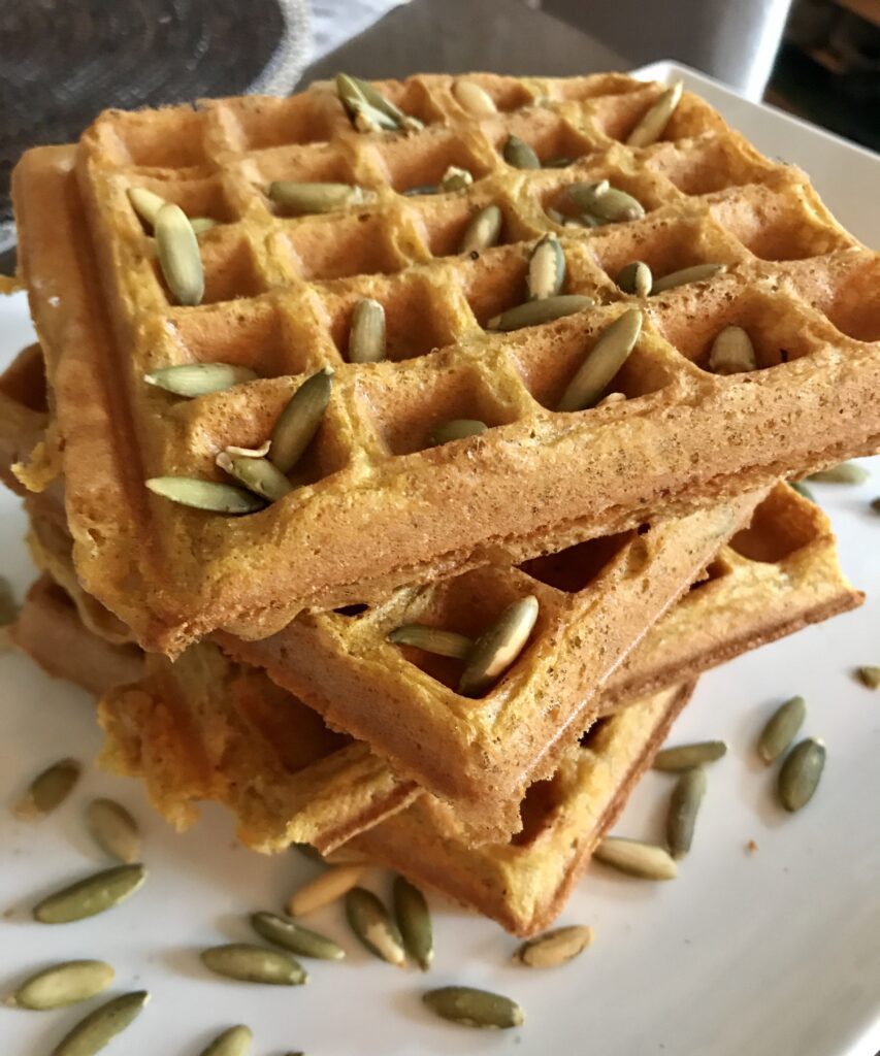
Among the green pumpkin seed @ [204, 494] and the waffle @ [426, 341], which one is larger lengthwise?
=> The waffle
